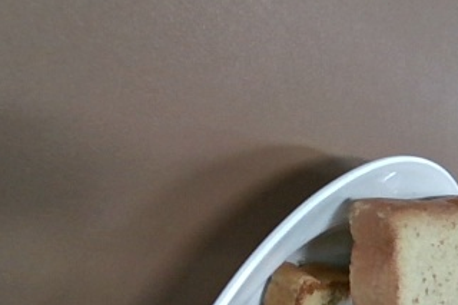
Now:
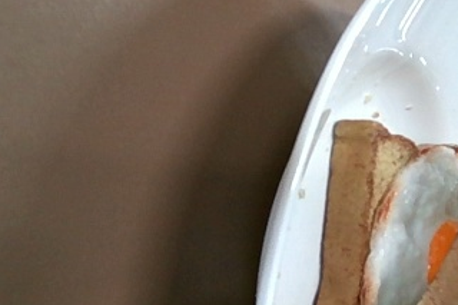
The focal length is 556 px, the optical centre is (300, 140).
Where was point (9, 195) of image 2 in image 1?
[1, 277]
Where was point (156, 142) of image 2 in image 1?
[137, 241]
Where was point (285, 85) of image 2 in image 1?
[280, 195]
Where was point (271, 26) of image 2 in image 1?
[276, 146]
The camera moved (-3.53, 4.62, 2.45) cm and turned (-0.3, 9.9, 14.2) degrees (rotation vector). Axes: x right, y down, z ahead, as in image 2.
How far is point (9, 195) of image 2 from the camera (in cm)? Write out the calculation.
In image 1: (1, 277)
Lens distortion: small
Without the rotation = (1, 277) rotated by (0.3, -9.9, -14.2) degrees = (-85, 379)
Shift in y = 379 - 195 = 184 px
Pixels from centre = 379 - 140 = 239 px
Depth = (focal length * move down - pixels from centre * move ahead) / shift = (556 * 4.62 - 239 * 2.45) / 184 = (2568.72 - 585.55) / 184 = 1983.17 / 184 = 10.8 cm
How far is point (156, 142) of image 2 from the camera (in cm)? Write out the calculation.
In image 1: (137, 241)
Lens distortion: small
Without the rotation = (137, 241) rotated by (0.3, -9.9, -14.2) degrees = (60, 296)
Shift in y = 296 - 142 = 154 px
Pixels from centre = 296 - 140 = 156 px
Depth = (focal length * move down - pixels from centre * move ahead) / shift = (556 * 4.62 - 156 * 2.45) / 154 = (2568.72 - 382.2) / 154 = 2186.52 / 154 = 14.2 cm
